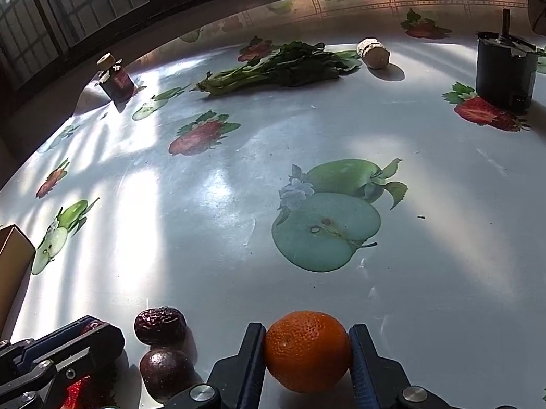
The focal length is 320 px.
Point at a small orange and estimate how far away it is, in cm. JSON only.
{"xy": [307, 351], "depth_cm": 10.4}
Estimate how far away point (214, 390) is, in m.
0.081
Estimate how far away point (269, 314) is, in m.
0.150
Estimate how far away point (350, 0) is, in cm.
39.2
